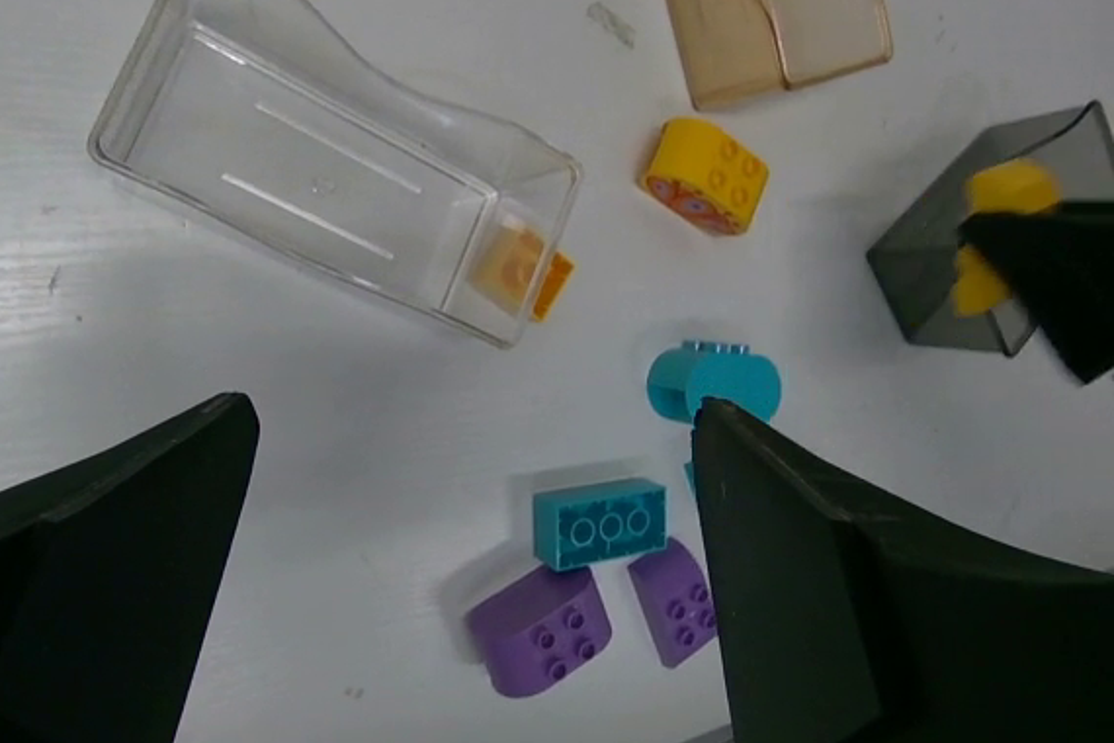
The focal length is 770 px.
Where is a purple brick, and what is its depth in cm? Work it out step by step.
Pixel: (542, 626)
Edges: (485, 664), (599, 593)
Apparent size = sqrt((599 - 485)**2 + (664 - 593)**2) = 134 px
True size ~ 6.0 cm
Depth = focal length * true size / apparent size = 770 * 6.0 / 134 = 34.5 cm
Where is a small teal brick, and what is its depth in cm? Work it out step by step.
Pixel: (587, 526)
Edges: (534, 534), (665, 514)
Apparent size = sqrt((665 - 534)**2 + (534 - 514)**2) = 133 px
True size ~ 6.7 cm
Depth = focal length * true size / apparent size = 770 * 6.7 / 133 = 38.8 cm
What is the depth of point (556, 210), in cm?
36.3
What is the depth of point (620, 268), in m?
0.39
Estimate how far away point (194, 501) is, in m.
0.13
